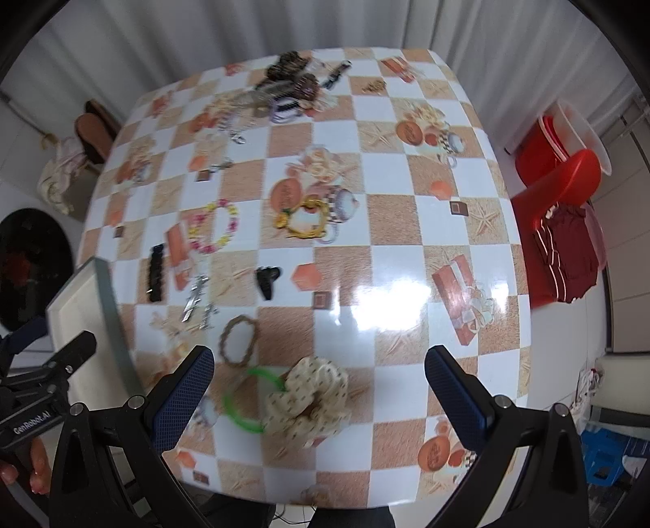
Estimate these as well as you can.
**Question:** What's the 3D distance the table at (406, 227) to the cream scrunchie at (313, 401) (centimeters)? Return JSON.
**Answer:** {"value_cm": 21.8}

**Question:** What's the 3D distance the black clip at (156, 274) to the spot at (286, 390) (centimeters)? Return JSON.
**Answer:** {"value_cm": 22.9}

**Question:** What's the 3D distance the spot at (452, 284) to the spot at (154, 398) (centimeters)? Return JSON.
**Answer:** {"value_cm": 28.6}

